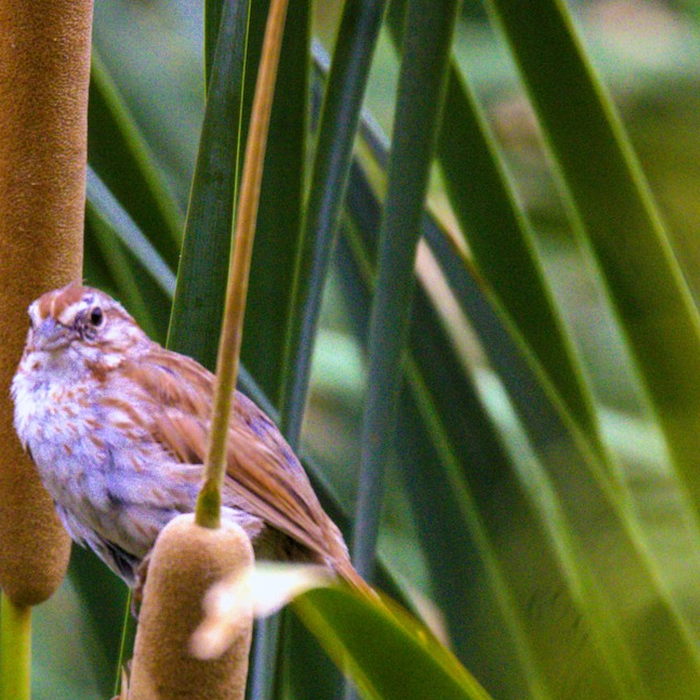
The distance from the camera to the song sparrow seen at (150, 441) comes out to 22.1 inches.
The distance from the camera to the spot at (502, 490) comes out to 21.6 inches.
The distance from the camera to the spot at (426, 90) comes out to 18.6 inches.
